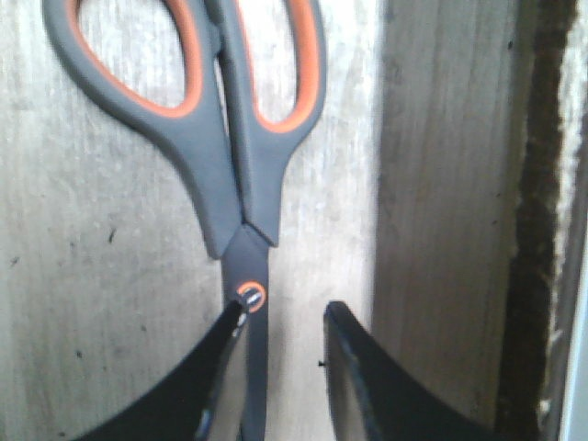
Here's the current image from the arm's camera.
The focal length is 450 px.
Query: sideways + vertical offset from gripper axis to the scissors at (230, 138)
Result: Depth aside, aligning with the scissors at (230, 138) needs a move of 2.2 cm left and 4.1 cm up.
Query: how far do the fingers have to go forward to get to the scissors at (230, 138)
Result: Looking down the gripper's axis, the fingertips are behind the scissors at (230, 138) by 4.9 cm.
